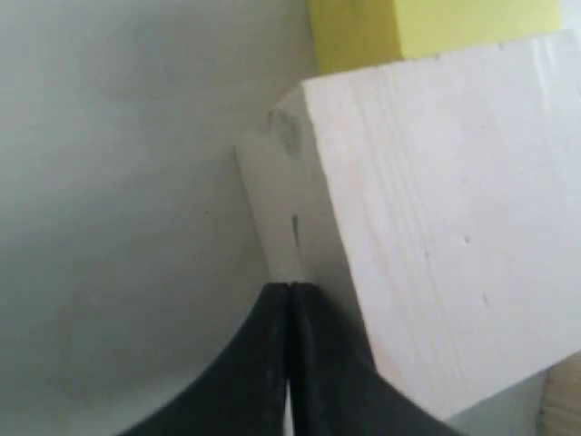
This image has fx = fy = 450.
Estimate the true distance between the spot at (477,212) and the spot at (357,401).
5.8 centimeters.
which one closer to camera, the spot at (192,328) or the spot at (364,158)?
The spot at (364,158).
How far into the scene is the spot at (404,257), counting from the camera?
9.9 centimeters.
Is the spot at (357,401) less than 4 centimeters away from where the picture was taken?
No.
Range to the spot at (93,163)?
15.4 centimeters.
